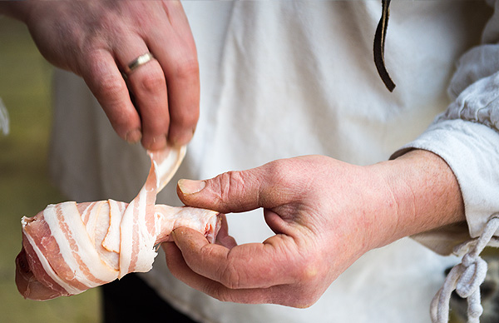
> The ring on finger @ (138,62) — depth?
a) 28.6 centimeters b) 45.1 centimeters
b) 45.1 centimeters
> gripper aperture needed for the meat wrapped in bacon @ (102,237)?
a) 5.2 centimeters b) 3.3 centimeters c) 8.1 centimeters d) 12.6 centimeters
a) 5.2 centimeters
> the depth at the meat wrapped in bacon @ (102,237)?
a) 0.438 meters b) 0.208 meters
a) 0.438 meters
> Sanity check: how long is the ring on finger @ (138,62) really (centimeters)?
2.1 centimeters
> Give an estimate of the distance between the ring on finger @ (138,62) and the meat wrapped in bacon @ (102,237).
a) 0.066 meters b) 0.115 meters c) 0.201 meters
b) 0.115 meters
